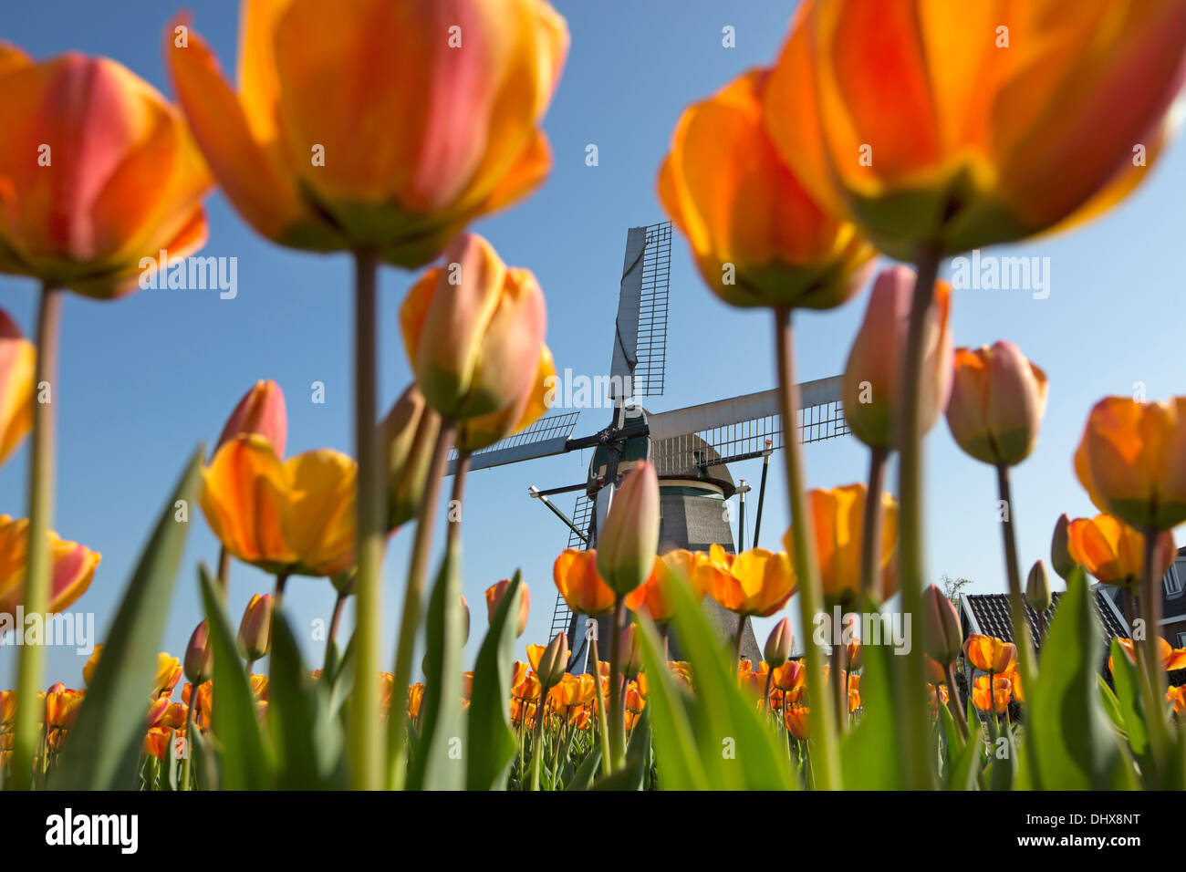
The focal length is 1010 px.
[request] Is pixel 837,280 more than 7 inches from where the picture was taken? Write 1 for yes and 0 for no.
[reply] 1
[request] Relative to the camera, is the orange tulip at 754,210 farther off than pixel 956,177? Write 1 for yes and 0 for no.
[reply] 1
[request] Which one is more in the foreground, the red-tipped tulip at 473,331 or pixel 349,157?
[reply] Pixel 349,157.
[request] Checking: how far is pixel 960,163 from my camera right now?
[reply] 24.1 centimetres.
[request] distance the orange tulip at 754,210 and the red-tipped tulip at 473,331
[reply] 9.4 centimetres.
